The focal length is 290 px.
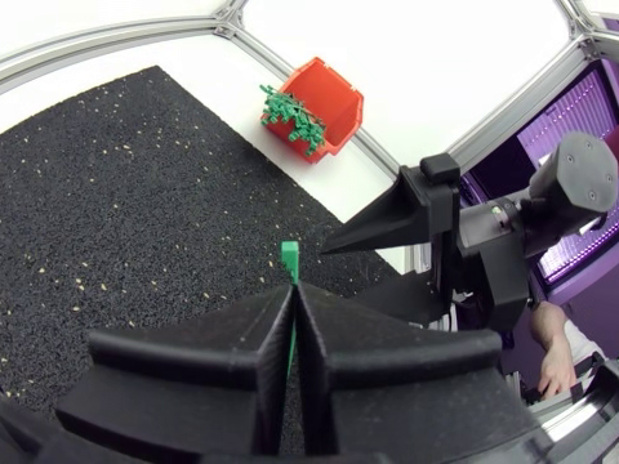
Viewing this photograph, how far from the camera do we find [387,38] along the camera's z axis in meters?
0.592

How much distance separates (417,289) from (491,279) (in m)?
0.085

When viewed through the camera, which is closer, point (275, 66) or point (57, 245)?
point (57, 245)

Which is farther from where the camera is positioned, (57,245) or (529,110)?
(529,110)

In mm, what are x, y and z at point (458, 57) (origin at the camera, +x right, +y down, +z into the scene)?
(384, -429, 571)

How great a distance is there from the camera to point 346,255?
43.8 centimetres

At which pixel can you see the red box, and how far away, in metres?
(332, 96), 0.598 metres

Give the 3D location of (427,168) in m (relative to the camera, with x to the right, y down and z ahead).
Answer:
(0.073, -0.038, 0.166)

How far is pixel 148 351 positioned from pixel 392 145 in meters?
0.818

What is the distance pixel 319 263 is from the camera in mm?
388

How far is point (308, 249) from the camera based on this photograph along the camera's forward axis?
39.0cm

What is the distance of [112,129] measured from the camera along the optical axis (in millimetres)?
268

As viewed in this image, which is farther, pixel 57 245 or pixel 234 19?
pixel 234 19

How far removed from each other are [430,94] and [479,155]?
212 millimetres

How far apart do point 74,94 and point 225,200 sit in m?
0.257

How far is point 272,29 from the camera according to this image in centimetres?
63.2

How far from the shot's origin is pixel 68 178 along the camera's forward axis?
20.7 cm

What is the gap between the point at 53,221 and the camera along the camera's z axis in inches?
7.17
